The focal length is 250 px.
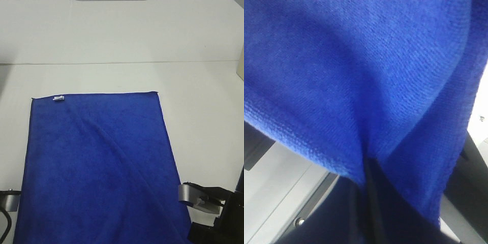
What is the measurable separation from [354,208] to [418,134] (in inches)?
2.61

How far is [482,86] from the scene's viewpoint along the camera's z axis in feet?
1.203

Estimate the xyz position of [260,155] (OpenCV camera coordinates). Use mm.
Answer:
(-107, 34, 259)

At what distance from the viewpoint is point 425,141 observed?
0.134 metres

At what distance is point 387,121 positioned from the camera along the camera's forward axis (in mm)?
127

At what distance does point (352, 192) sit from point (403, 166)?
0.172ft

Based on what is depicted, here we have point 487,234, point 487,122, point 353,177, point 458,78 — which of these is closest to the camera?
point 353,177

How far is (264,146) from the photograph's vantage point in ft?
0.855

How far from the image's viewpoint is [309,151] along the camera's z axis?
0.099 meters

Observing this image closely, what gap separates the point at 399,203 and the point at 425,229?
1.5cm

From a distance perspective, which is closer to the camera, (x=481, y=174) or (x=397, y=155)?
(x=397, y=155)

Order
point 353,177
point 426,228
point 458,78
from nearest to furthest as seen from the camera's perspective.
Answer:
1. point 426,228
2. point 353,177
3. point 458,78

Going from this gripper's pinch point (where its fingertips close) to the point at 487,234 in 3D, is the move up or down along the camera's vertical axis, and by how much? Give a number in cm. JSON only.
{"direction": "down", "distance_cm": 6.4}

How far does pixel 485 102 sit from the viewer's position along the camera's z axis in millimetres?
390

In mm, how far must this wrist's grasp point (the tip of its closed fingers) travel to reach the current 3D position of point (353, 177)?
24

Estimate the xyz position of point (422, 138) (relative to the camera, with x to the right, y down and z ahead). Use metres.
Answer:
(0.029, 0.009, 0.134)

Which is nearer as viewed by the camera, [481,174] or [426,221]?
[426,221]

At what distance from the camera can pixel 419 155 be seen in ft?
0.439

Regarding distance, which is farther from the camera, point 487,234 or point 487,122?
point 487,122

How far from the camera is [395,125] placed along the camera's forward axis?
0.126 m

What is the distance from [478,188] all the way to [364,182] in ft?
0.564

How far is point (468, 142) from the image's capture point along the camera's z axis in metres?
0.266

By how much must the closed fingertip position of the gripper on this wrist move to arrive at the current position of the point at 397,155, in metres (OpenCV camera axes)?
(0.020, -0.010, 0.014)

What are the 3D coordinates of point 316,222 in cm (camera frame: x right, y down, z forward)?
(-1.4, 2.7, 7.0)

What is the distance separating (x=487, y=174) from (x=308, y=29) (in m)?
0.207

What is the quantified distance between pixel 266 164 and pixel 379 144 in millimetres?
240

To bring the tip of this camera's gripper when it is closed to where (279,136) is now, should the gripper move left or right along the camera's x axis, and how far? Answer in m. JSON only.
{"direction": "left", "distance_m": 0.031}
